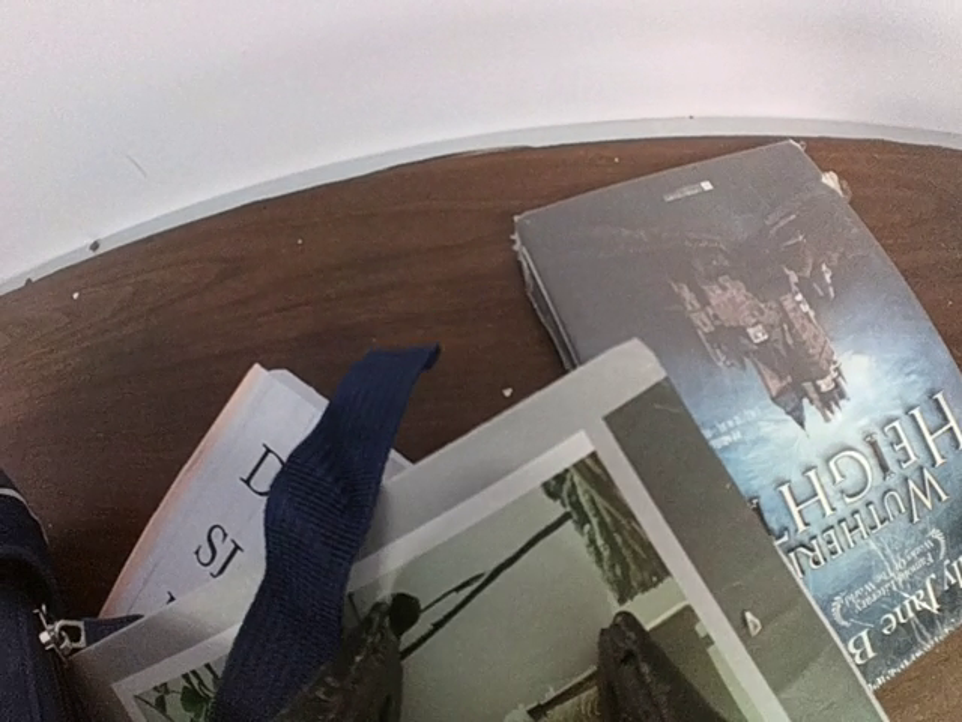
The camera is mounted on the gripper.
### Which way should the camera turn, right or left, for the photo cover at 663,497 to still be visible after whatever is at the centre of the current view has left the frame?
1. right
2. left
1

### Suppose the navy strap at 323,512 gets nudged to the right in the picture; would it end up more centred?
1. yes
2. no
1

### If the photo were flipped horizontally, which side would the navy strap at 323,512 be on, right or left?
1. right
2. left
1

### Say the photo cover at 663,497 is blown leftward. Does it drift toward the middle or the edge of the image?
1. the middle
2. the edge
1

